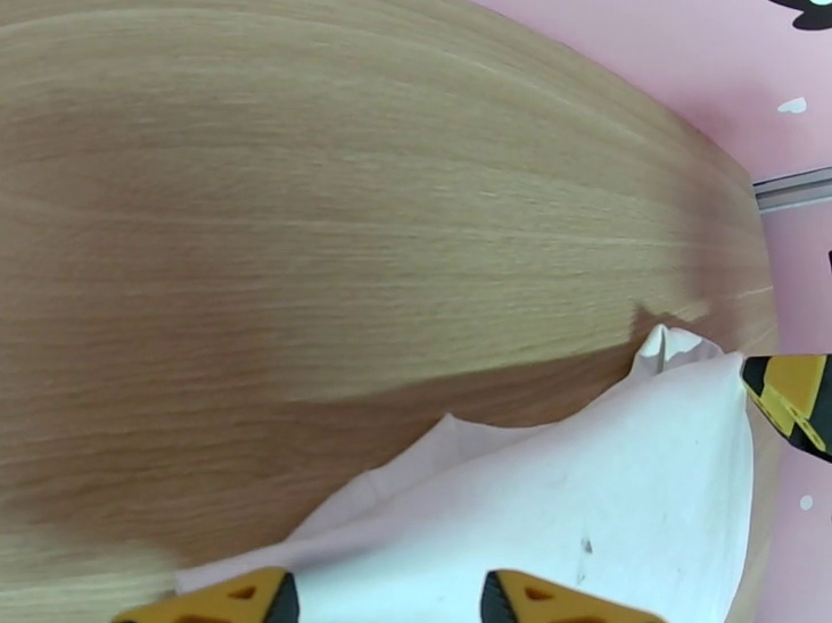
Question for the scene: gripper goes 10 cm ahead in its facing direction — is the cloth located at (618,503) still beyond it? No.
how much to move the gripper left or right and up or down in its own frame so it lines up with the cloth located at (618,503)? 8.6 cm to the right; 3.7 cm down.
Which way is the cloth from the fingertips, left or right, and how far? 8.6 cm to the right.
